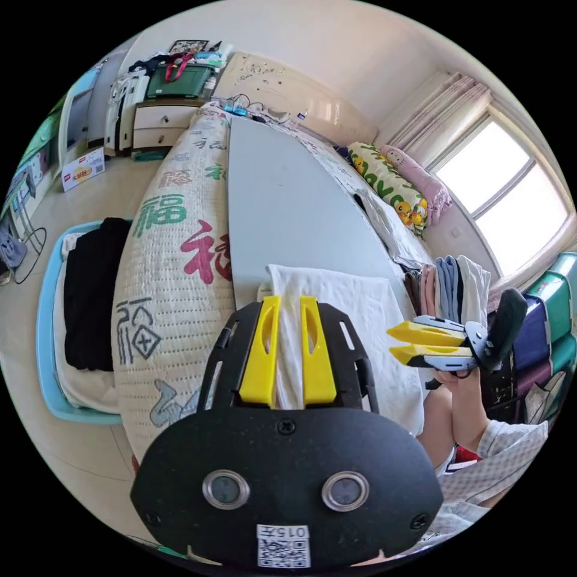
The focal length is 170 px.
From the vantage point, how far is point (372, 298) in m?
0.260

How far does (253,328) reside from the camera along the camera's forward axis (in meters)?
0.091

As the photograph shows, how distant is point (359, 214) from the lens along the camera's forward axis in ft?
1.674

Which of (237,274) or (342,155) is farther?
(342,155)

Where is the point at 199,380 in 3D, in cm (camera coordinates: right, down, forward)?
(-8.5, 8.0, 13.2)

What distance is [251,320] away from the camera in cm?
9.6

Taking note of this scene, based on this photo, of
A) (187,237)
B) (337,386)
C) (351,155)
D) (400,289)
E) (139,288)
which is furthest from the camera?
(351,155)

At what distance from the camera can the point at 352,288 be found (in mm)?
242

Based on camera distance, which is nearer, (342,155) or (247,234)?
(247,234)

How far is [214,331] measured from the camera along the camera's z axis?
0.162 meters

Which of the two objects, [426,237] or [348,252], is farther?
[426,237]

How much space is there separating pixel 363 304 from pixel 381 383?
0.396 feet

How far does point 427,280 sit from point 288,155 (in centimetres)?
65.0

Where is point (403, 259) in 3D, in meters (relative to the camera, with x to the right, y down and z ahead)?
(0.415, -0.128, 0.527)

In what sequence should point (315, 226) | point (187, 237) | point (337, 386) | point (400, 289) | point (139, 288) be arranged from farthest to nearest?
point (400, 289) → point (315, 226) → point (187, 237) → point (139, 288) → point (337, 386)

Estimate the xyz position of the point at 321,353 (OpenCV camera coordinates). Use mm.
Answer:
(15, 28, 78)

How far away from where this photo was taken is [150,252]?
0.536ft

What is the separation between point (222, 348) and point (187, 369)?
92mm

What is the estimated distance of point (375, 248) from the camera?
0.430 metres

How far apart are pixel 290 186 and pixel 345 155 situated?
4.829ft

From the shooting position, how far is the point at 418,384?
22.4cm

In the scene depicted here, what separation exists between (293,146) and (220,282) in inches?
33.48

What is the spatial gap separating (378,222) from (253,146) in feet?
1.704
